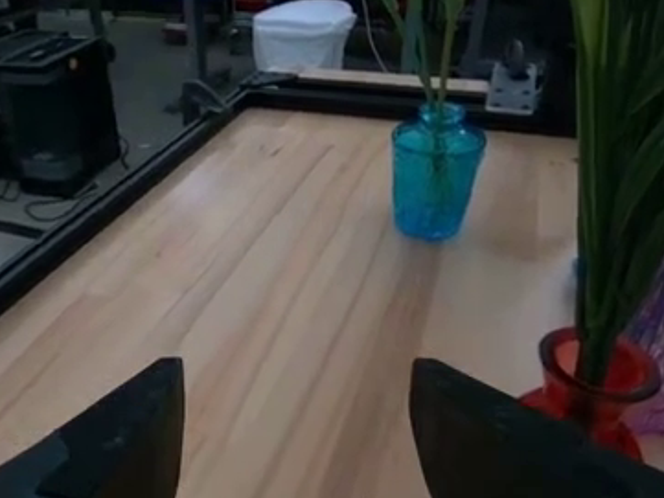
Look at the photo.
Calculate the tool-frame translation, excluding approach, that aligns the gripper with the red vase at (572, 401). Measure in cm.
9.7cm right and 4.9cm down.
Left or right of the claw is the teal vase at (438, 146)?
Right.
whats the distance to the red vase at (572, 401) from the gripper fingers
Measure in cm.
13.3cm.
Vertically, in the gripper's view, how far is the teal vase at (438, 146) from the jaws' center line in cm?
0.4cm up.
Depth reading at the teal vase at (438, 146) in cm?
43.6cm.
